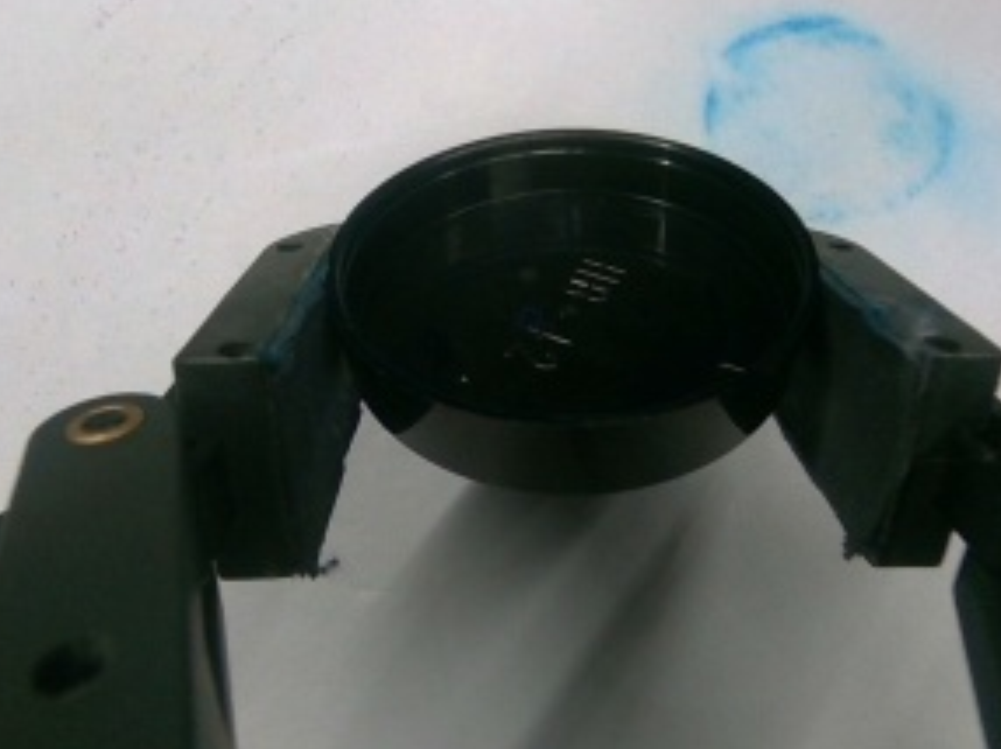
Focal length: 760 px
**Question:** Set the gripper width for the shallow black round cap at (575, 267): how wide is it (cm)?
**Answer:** roughly 4.9 cm

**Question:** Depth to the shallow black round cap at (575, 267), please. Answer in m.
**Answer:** roughly 0.099 m

